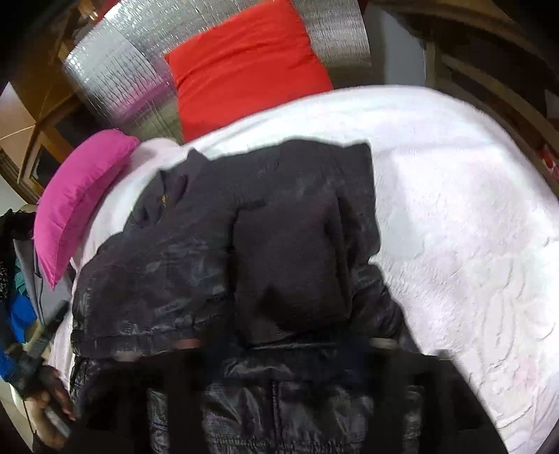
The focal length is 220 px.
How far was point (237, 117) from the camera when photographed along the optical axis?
0.438m

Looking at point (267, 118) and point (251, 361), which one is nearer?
point (251, 361)

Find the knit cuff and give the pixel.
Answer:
(286, 273)

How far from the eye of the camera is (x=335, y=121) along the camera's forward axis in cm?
29.9

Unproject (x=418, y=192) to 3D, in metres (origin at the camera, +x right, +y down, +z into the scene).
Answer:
(0.144, -0.055, 0.191)

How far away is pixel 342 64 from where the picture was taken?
0.502 m

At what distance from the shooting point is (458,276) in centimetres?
13.5

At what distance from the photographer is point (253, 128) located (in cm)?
35.7

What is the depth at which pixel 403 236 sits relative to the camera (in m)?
0.171

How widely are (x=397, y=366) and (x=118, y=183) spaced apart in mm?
507

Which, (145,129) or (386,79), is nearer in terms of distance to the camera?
(386,79)

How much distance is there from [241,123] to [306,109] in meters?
0.134

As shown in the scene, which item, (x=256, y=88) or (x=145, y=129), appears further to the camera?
(x=145, y=129)

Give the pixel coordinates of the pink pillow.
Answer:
(76, 195)

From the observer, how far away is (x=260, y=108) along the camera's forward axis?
1.401 ft

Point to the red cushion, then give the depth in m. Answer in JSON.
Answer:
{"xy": [245, 70], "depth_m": 0.404}

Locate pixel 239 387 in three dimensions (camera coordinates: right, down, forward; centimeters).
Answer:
(-2.7, 8.8, 10.9)

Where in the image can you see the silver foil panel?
[115, 73]

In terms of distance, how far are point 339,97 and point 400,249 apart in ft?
1.110

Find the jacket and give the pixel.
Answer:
[174, 265]

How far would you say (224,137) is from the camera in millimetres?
372

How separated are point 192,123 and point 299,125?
331 mm
